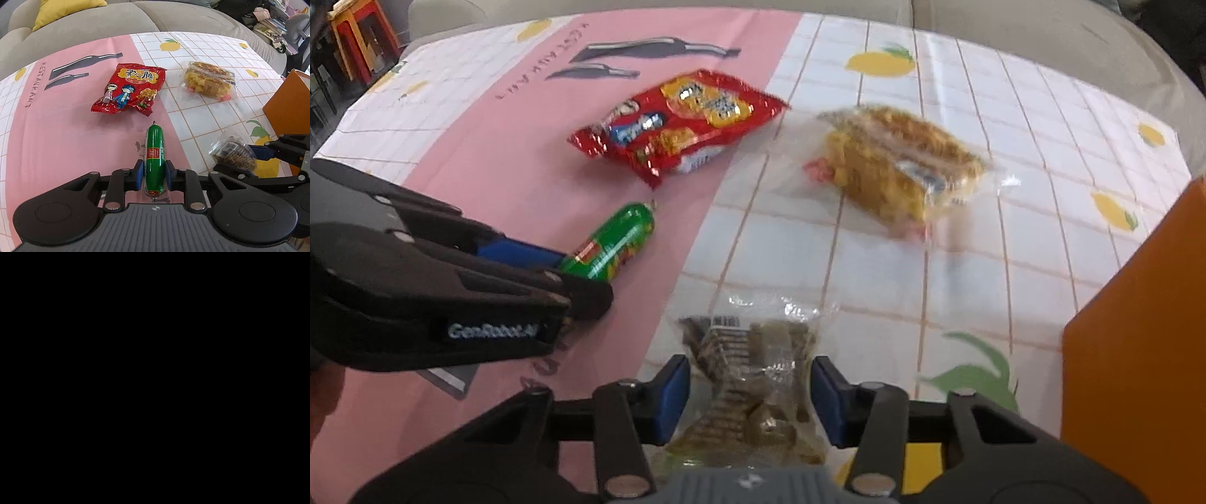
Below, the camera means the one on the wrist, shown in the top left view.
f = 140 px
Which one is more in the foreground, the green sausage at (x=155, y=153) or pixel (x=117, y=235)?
pixel (x=117, y=235)

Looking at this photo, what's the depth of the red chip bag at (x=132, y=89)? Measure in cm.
19.3 centimetres

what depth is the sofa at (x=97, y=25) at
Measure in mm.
379 millimetres

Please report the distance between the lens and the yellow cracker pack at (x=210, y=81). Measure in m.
0.205 metres

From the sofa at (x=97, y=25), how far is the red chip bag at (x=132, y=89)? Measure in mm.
400 millimetres

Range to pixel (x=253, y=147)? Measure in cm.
14.8 centimetres

